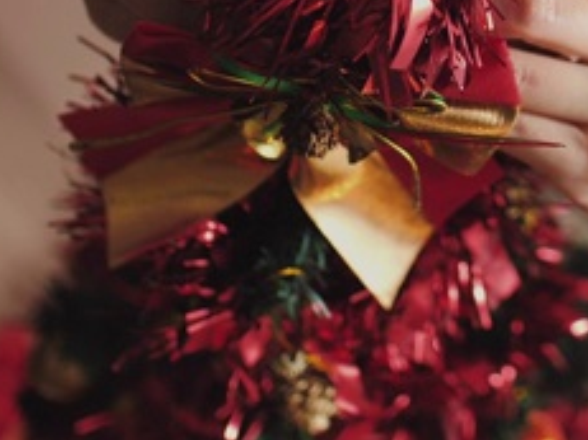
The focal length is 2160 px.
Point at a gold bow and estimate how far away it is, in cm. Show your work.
Location: (255, 151)
Endpoints: (77, 151), (495, 176)
Apparent size = √((495 − 77)² + (176 − 151)²) = 419 px
Physical size ≈ 11.5 cm
Distance from the camera = focal length × physical size ÷ apparent size = 2160 × 11.5 ÷ 419 = 59.3 cm
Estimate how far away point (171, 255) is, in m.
0.62
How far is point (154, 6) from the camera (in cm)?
61.9
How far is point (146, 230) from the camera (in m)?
0.60
